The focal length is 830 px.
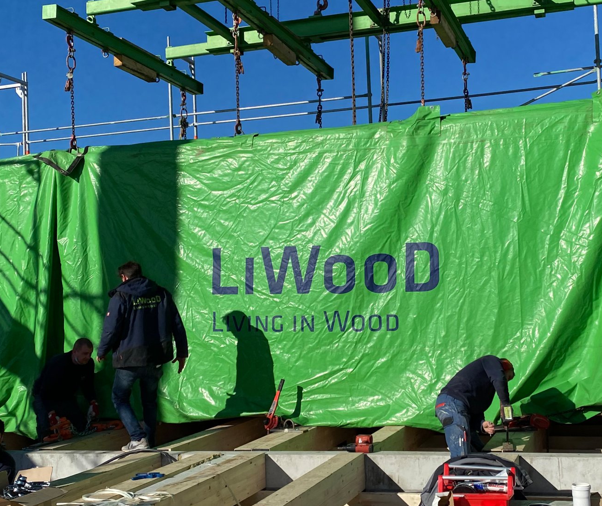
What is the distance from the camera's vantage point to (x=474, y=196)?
269 inches

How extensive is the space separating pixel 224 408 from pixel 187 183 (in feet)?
6.85

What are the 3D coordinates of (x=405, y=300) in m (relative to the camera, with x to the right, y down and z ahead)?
(0.88, 0.40, 6.95)

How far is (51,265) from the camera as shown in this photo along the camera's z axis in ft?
26.6

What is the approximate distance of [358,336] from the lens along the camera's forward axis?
23.1 ft

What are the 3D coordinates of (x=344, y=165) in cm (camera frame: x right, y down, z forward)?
(38, -75, 715)

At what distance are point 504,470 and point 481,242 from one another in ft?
10.5

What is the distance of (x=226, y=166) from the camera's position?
24.9ft

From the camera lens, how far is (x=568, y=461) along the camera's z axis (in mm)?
4802

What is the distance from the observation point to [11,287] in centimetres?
827

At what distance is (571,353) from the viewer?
254 inches

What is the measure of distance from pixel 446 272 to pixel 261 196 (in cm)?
182

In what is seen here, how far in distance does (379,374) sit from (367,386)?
0.14 meters

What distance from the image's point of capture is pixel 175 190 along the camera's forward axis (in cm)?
776

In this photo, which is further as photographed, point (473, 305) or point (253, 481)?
point (473, 305)

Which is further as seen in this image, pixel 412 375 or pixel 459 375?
pixel 412 375

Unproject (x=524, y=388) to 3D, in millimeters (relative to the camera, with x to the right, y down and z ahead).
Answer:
(1768, 1070, 6504)

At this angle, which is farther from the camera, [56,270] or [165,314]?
[56,270]

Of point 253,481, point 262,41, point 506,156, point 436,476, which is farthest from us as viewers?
point 262,41

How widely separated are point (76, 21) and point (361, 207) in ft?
9.94

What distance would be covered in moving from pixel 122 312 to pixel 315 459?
241 centimetres

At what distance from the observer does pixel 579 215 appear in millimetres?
6490

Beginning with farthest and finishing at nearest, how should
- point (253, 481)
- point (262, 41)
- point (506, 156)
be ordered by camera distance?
point (262, 41) > point (506, 156) > point (253, 481)
